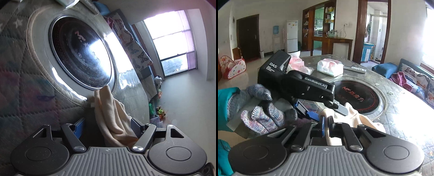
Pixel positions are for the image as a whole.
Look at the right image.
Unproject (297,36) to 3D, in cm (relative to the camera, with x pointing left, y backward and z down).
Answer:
(126.6, -385.6, -256.0)

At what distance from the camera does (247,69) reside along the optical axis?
244.6cm

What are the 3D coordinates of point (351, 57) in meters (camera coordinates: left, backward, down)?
(-0.662, -2.403, -0.931)

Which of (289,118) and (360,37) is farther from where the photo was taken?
(360,37)

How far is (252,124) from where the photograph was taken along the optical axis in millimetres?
110

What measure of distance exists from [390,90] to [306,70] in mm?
422

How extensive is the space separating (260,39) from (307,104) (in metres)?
4.403

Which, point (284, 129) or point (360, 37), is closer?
point (284, 129)

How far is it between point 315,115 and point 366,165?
20.3 centimetres

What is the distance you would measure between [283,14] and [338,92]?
457.2 centimetres

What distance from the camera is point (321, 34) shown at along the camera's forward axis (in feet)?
13.172

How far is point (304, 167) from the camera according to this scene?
4.2cm

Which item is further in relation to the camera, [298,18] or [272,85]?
[298,18]

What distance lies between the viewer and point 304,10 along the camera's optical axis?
3.191 m

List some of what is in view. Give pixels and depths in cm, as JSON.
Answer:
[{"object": "remote", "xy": [354, 68], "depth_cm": 59.4}]

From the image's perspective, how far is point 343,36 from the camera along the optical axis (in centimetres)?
231.3

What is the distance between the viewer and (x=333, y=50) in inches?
104.16

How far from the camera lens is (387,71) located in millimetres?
1126
